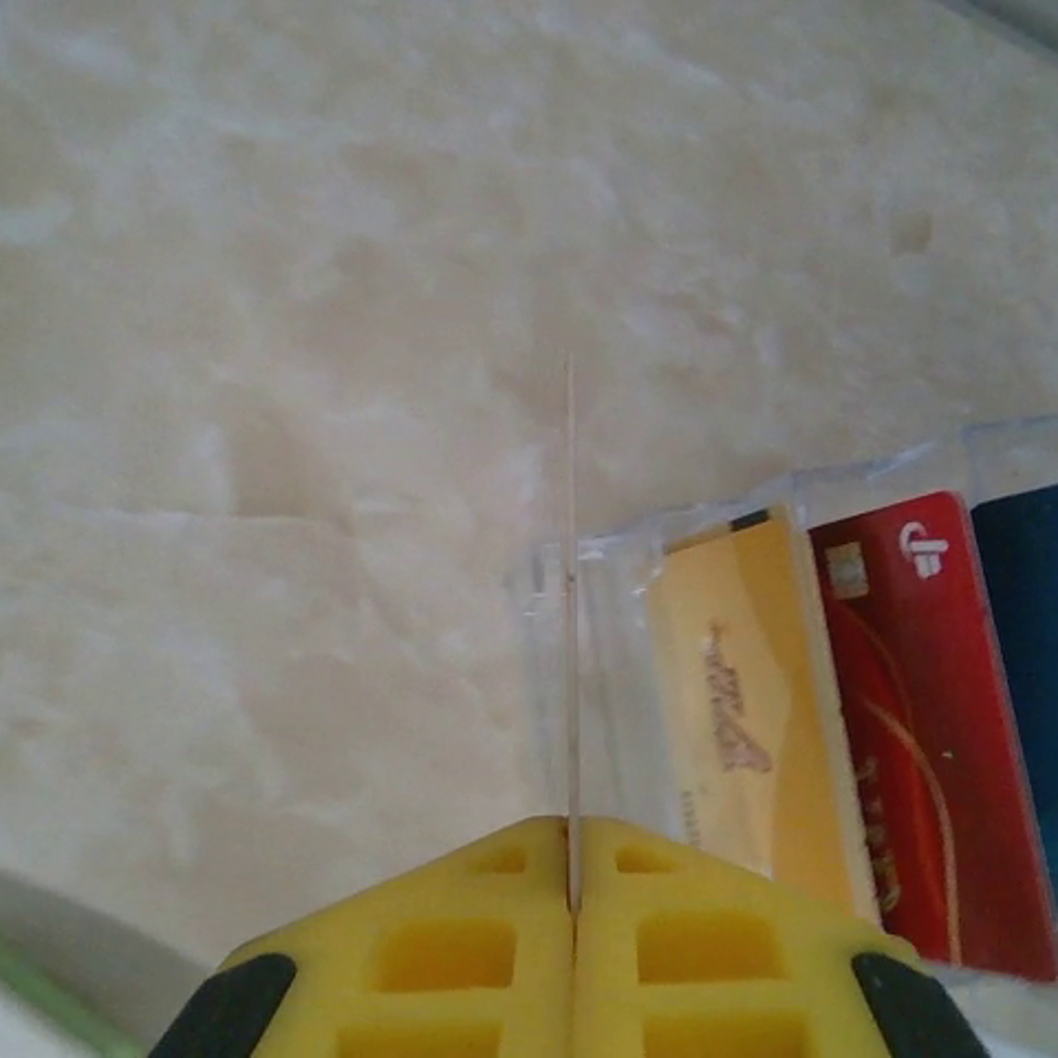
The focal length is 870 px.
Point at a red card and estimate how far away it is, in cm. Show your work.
Pixel: (944, 792)
Edges: (887, 507), (979, 967)
Size in pixels = sqrt((979 - 887)**2 + (967 - 507)**2) = 469 px
True size ~ 8.4 cm
Distance from the camera = focal length * true size / size in pixels = 870 * 8.4 / 469 = 15.6 cm
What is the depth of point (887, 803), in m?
0.167
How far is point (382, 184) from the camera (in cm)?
25.5
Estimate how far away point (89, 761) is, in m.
0.219
